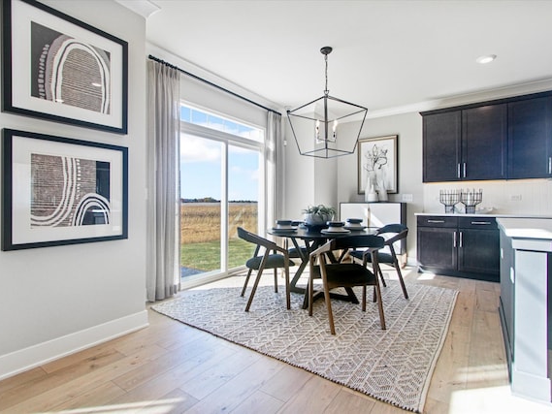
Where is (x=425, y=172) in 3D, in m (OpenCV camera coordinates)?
(2.38, -0.56, 4.63)

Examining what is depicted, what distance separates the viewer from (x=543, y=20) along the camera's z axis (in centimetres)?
262

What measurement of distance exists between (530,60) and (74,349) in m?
5.33

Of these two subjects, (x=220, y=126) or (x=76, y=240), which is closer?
(x=76, y=240)

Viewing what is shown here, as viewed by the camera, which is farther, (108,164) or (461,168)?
(461,168)

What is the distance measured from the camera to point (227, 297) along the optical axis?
3.38 metres

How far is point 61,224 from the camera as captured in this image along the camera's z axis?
2109mm

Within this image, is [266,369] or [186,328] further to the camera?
[186,328]

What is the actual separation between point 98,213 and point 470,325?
10.8 feet

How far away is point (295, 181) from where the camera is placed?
5.34 m

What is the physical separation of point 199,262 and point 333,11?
3288mm

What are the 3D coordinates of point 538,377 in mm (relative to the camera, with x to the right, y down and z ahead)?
(1445, 937, 1583)

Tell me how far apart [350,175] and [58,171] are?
4648mm

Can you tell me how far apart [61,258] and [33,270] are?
0.17 meters

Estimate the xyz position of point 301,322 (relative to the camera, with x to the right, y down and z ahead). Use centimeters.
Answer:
(23, 104, 265)

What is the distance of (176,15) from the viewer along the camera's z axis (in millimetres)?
2683

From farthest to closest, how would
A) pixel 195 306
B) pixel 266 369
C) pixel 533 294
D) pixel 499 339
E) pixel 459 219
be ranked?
pixel 459 219
pixel 195 306
pixel 499 339
pixel 266 369
pixel 533 294

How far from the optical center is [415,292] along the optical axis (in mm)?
3504

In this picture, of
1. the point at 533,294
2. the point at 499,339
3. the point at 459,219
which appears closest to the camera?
the point at 533,294

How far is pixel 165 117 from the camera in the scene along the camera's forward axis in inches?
130

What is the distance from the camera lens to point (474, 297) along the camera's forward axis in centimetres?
333

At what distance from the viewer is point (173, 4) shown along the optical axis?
2.55 meters

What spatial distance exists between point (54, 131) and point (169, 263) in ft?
5.76
